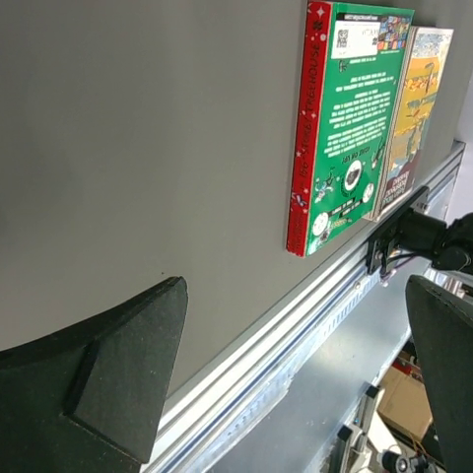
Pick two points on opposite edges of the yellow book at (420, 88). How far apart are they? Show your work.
True span ~ 18.4 cm
Opposite edges: (398, 195), (433, 28)
Span in pixels = sqrt((433 - 398)**2 + (195 - 28)**2) = 171 px
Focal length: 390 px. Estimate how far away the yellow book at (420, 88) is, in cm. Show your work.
Depth = focal length * true span / span in pixels = 390 * 18.4 / 171 = 42.0 cm
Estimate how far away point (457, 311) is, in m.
0.102
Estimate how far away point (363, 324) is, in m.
0.651
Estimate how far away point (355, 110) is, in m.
0.305
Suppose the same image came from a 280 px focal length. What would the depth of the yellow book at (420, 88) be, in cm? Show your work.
Depth = focal length * true span / span in pixels = 280 * 18.4 / 171 = 30.1 cm
